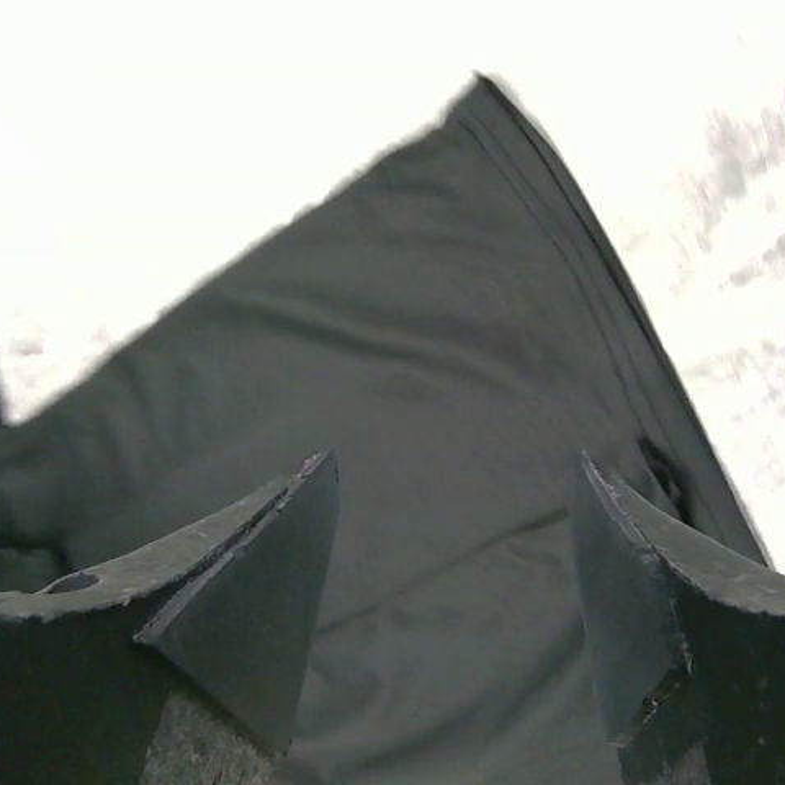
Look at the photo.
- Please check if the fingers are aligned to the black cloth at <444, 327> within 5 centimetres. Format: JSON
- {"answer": false}
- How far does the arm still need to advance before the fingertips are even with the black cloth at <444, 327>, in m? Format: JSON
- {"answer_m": 0.121}
